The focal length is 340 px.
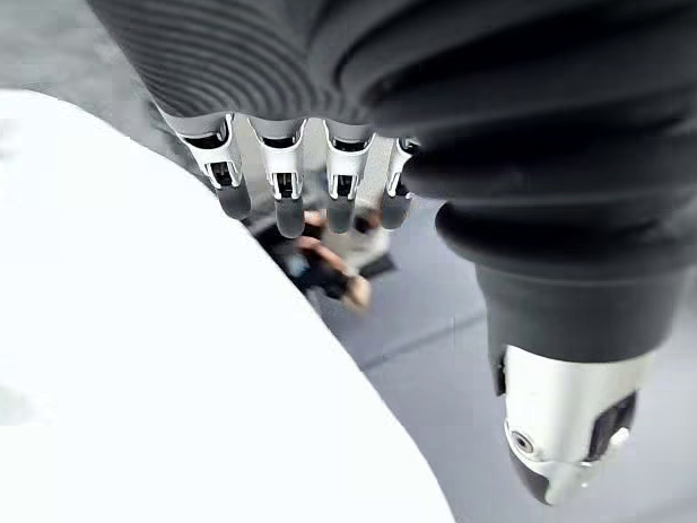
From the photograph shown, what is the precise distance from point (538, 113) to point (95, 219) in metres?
0.223

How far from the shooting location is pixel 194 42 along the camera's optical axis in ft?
0.212

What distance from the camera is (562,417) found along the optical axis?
69 mm

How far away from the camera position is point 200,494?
0.141 m

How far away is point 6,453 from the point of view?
0.110m

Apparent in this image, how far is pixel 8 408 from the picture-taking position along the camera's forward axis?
0.119m

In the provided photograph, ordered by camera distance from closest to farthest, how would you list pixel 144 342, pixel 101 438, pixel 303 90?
pixel 303 90 → pixel 101 438 → pixel 144 342

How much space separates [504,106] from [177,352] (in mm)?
264

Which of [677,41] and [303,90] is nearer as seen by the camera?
[677,41]

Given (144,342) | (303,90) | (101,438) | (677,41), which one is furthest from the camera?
(144,342)

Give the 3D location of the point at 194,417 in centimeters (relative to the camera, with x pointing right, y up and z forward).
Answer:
(-7.2, -7.3, 15.9)

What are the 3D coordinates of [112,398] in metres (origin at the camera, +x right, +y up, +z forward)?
(-0.098, -0.057, 0.142)

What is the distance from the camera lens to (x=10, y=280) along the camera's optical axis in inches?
5.88

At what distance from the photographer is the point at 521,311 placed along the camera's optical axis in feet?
0.204

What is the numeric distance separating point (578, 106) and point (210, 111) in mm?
81

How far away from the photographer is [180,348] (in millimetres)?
252

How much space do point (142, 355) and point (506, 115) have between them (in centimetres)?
17.7

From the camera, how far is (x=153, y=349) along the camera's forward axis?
0.548ft

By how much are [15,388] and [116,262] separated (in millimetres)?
76

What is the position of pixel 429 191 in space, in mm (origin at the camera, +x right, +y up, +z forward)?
(16, 14, 68)

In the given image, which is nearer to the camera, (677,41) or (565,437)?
(677,41)

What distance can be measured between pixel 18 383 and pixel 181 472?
0.227 feet

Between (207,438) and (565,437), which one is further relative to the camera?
(207,438)
